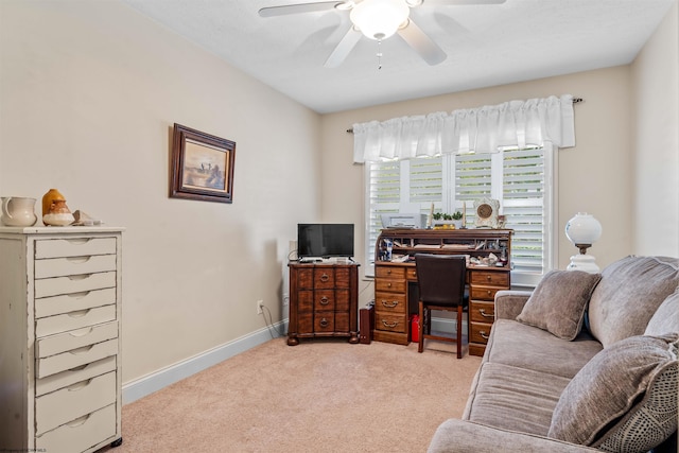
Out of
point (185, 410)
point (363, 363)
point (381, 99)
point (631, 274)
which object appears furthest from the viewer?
point (381, 99)

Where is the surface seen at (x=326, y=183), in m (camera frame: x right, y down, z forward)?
(-0.16, -0.53, 4.52)

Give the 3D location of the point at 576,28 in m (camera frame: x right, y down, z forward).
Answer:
(1.64, -1.37, 2.55)

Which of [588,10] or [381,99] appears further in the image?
[381,99]

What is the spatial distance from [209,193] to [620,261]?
112 inches

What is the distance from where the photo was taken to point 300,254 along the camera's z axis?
12.1 ft

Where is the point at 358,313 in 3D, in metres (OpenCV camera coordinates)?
(0.19, 0.87, 3.70)

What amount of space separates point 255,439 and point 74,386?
912 millimetres

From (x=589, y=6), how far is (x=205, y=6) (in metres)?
2.40

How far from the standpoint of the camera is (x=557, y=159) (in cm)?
341

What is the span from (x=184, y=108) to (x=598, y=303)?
297cm

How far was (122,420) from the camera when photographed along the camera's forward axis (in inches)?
84.7

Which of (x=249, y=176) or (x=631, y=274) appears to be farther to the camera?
(x=249, y=176)

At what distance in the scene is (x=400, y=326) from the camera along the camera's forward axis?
3.57m

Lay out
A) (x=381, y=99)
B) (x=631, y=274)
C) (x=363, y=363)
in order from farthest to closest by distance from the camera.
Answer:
(x=381, y=99) → (x=363, y=363) → (x=631, y=274)

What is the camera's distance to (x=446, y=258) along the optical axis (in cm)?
316

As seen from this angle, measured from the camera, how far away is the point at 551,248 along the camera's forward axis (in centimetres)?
341

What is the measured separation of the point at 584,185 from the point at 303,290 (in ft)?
8.95

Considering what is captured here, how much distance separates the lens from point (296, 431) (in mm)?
2035

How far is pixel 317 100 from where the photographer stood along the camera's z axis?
402 cm

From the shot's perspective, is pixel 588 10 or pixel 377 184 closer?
pixel 588 10

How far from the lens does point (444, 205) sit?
3891mm

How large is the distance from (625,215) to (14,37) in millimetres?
4378
